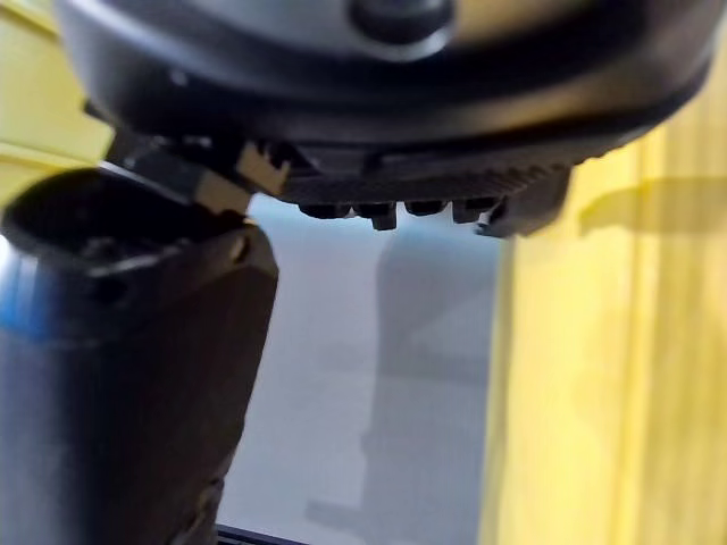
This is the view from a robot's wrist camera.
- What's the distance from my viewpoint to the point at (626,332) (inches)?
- 4.2 in, roughly.
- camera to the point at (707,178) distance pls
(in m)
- The point at (707,178) sits about 0.097 m away.
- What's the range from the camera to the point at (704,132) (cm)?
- It's roughly 9.8 cm from the lens.
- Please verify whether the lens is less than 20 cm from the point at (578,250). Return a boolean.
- True
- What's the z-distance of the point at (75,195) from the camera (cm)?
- The depth is 4.9 cm.
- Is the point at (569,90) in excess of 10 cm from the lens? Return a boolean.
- False
